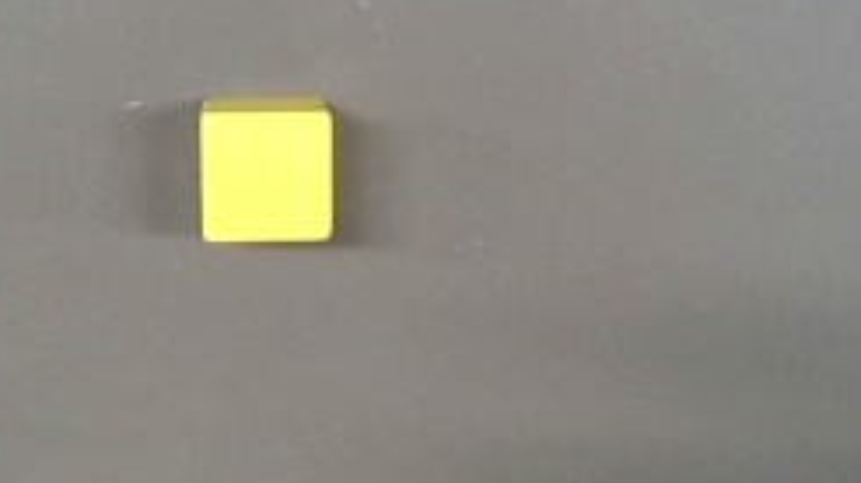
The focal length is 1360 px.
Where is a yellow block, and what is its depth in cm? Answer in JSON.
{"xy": [267, 148], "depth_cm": 50.9}
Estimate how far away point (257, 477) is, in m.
0.58
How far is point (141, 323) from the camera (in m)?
0.57
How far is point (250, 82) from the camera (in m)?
0.56
